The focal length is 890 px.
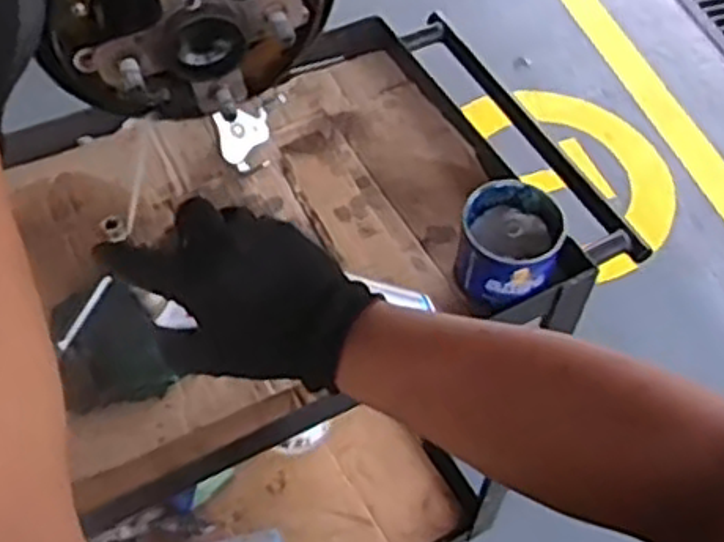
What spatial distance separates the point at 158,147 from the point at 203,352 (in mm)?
514

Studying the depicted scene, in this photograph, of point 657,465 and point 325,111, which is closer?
point 657,465

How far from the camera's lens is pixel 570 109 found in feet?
7.026

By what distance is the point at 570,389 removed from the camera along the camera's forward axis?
1.578 ft

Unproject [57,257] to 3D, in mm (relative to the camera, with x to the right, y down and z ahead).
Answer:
(-315, -14, 936)

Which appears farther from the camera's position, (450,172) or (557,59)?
(557,59)

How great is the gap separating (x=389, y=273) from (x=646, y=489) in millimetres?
505

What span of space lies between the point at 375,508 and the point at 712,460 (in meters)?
1.176

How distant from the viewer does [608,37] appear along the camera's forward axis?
2.378 metres

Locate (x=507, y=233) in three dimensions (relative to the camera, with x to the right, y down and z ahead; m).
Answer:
(0.150, -0.038, 0.911)

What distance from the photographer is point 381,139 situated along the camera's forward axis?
3.465ft

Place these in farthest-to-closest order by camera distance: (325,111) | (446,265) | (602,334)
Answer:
(602,334) > (325,111) > (446,265)

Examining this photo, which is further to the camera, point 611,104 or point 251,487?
point 611,104

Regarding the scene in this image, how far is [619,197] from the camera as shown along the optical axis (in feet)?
6.701

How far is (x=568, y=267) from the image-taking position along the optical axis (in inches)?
36.57

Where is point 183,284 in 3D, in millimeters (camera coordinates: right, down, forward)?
(-107, 8, 538)

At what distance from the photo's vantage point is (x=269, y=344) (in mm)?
537

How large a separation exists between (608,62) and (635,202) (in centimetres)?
48.0

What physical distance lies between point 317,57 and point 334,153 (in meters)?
0.157

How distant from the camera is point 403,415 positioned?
1.720 ft

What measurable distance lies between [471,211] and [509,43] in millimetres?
1687

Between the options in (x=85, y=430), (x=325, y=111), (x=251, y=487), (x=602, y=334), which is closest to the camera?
(x=85, y=430)

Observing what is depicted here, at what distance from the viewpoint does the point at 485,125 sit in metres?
1.126
